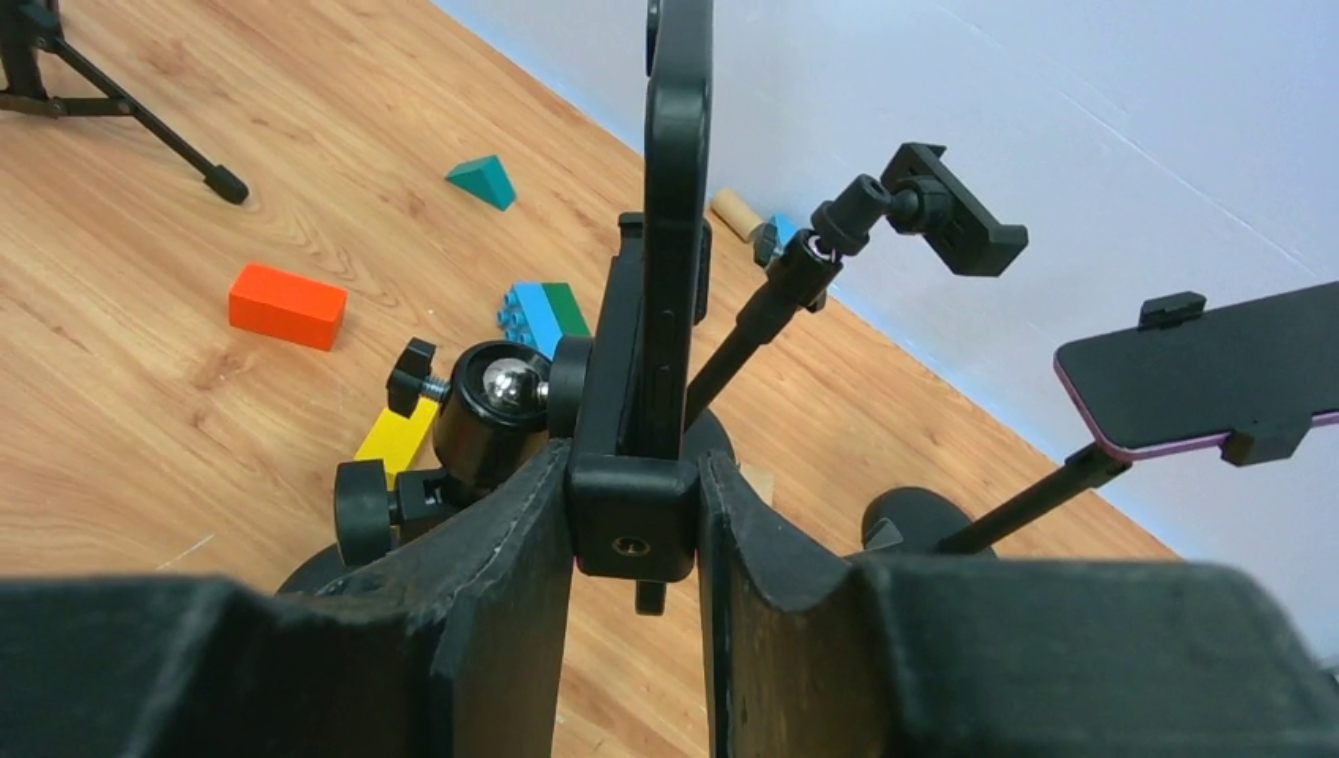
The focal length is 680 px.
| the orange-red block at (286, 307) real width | 34 mm |
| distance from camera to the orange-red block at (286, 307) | 344 mm |
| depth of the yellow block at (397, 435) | 340 mm |
